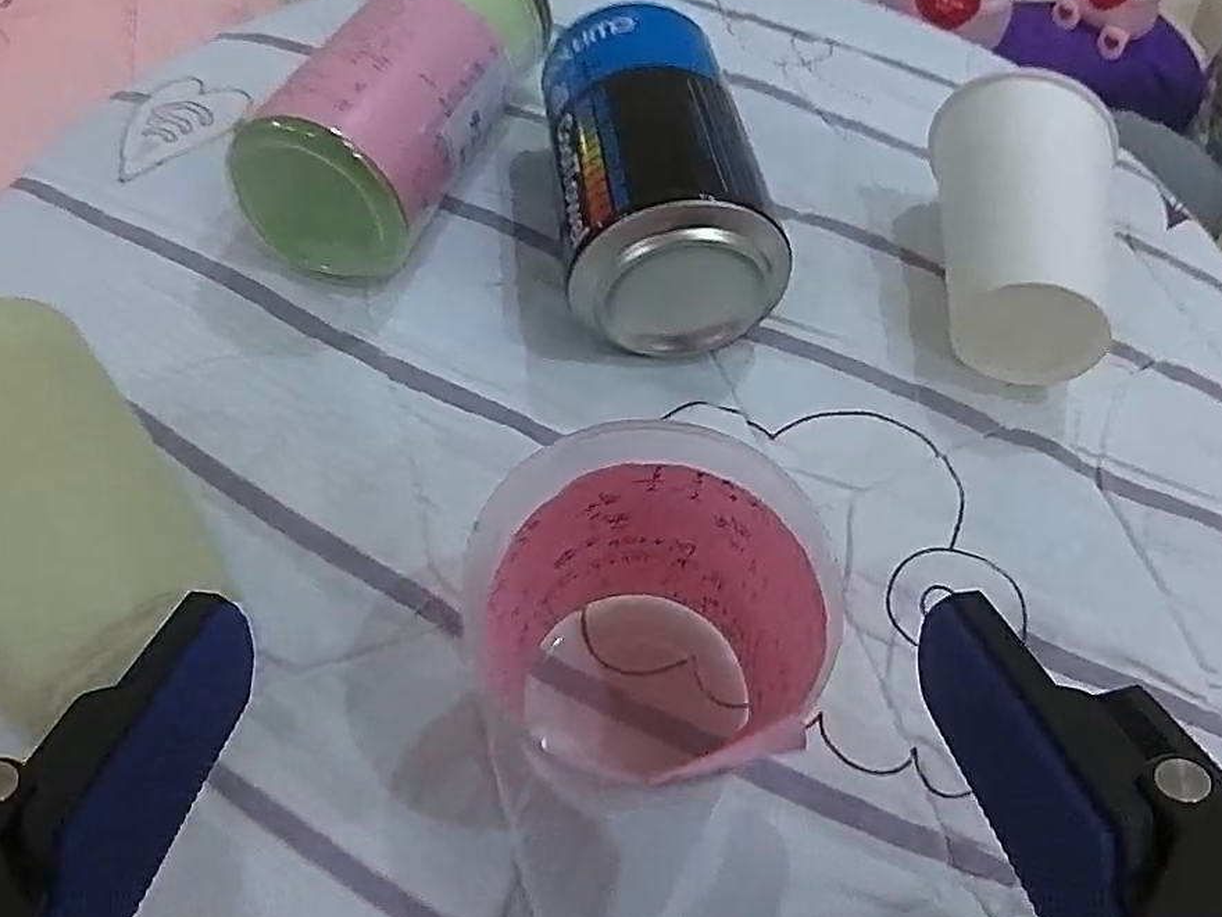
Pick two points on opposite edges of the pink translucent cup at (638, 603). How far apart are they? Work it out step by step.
Physical span ≈ 6.5 cm
Edge pixels: (468, 640), (833, 561)
Span in the image = sqrt((833 - 468)^2 + (640 - 561)^2) = 373 px
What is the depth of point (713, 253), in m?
0.226
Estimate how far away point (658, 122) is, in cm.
23.9
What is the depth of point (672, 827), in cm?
17.1
